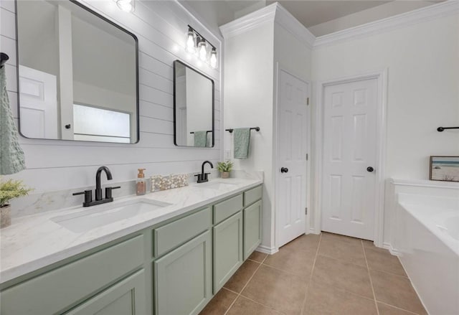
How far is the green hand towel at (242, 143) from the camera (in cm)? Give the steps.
Edges: (241, 127), (241, 159)
Physical size ≈ 36.4 cm
Size in pixels = 159 − 127 = 32 px
Focal length ≈ 200 px
Distance from the camera = focal length × physical size / size in pixels = 200 × 36.4 / 32 = 227.5 cm
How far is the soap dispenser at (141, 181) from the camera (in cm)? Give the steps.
Edges: (141, 168), (141, 195)
Physical size ≈ 20.2 cm
Size in pixels = 195 − 168 = 27 px
Distance from the camera = focal length × physical size / size in pixels = 200 × 20.2 / 27 = 149.6 cm
